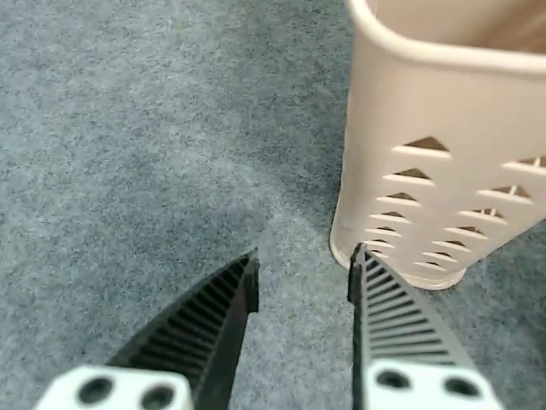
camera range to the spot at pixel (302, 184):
23.3 centimetres
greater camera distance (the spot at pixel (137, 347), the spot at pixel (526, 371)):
the spot at pixel (526, 371)
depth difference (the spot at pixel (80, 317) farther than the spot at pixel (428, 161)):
10.7 centimetres
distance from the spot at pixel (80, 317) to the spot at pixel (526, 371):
22.4 centimetres
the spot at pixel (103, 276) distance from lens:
21.6 centimetres
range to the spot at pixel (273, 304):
20.3 centimetres
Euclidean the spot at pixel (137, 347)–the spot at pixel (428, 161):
8.5 centimetres
